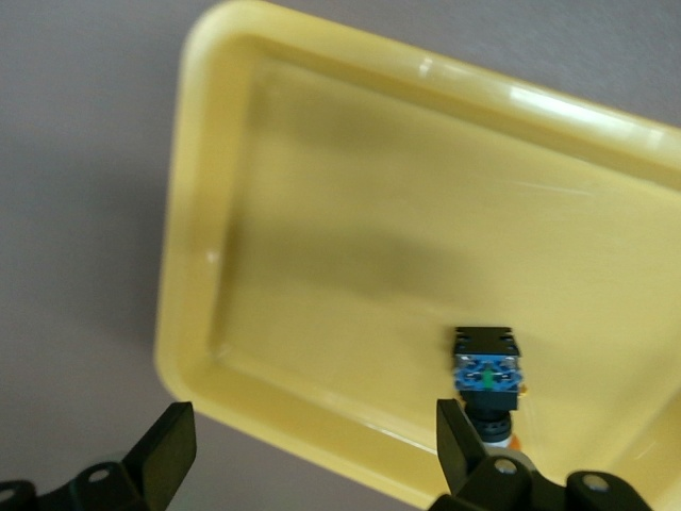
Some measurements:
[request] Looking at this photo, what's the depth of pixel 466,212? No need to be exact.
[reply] 9 inches.
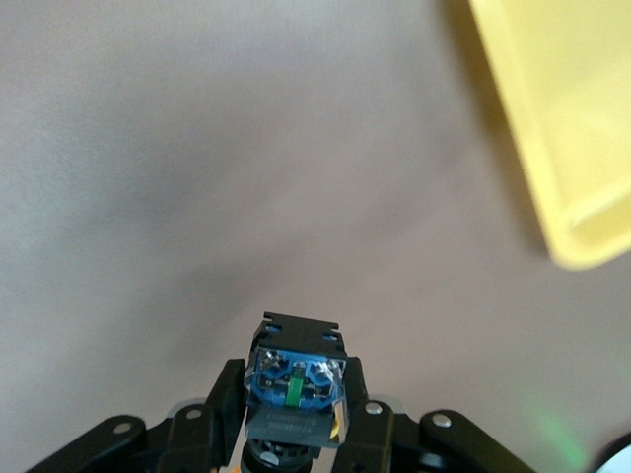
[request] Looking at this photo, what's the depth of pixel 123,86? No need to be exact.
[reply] 9 inches.
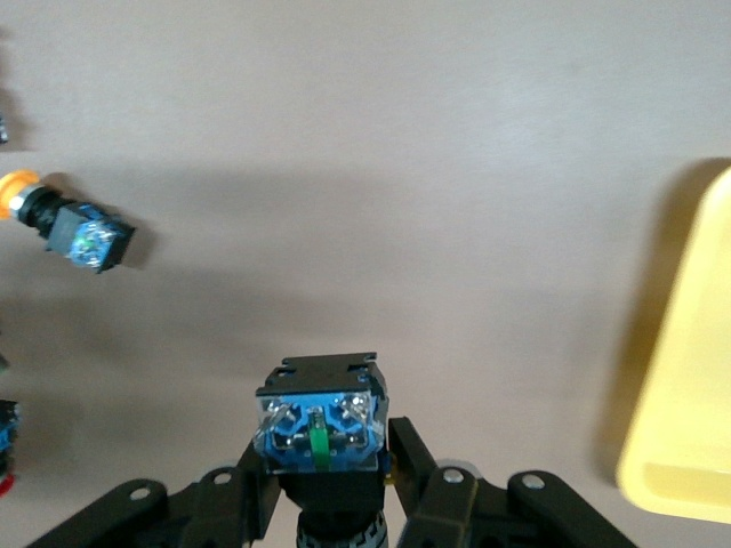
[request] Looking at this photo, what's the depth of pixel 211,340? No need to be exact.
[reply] 13 inches.
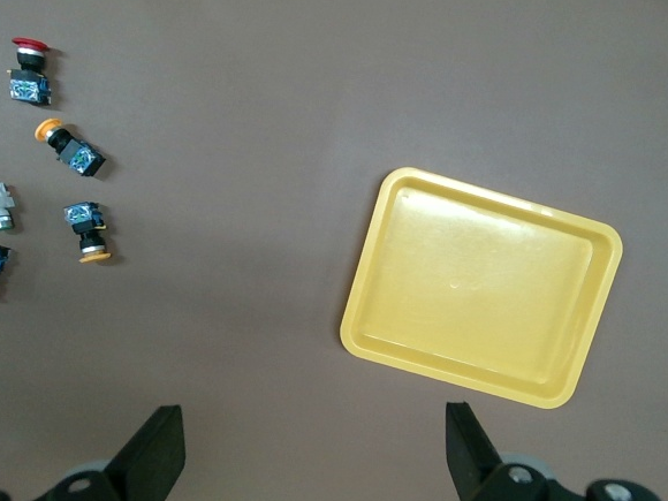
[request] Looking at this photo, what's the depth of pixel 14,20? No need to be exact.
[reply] 24 inches.
